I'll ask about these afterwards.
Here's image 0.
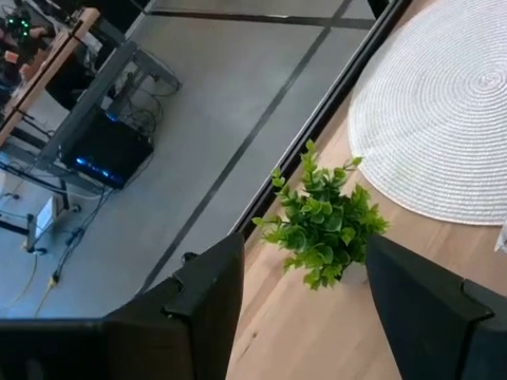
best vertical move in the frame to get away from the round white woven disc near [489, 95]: down
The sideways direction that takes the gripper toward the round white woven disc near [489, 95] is right.
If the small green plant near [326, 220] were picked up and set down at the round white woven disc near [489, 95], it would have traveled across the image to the right.
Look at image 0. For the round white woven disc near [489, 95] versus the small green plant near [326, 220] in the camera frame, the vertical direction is up.
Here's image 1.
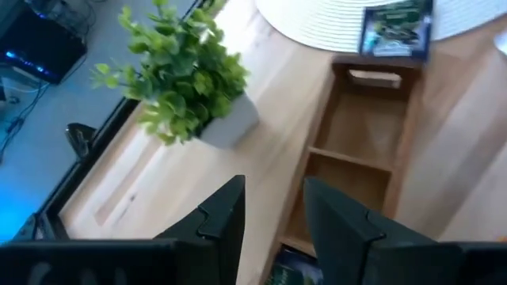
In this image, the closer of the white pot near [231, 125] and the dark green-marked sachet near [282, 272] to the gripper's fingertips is the dark green-marked sachet.
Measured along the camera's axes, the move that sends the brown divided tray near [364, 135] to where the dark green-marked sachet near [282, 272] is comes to 8.3 centimetres to the left, 11.0 centimetres down and 4.3 centimetres back.
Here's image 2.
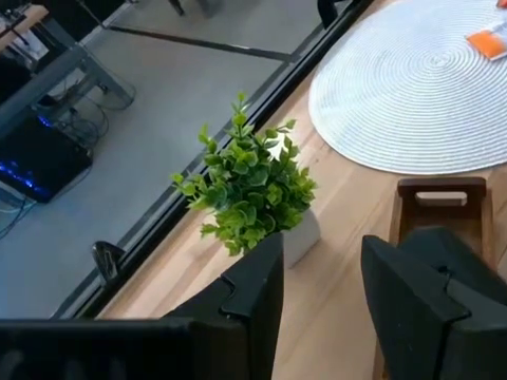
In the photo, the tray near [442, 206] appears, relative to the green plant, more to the right.
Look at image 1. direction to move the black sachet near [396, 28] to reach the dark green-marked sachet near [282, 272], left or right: left
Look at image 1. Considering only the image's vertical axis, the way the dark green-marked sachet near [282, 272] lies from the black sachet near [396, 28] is down.
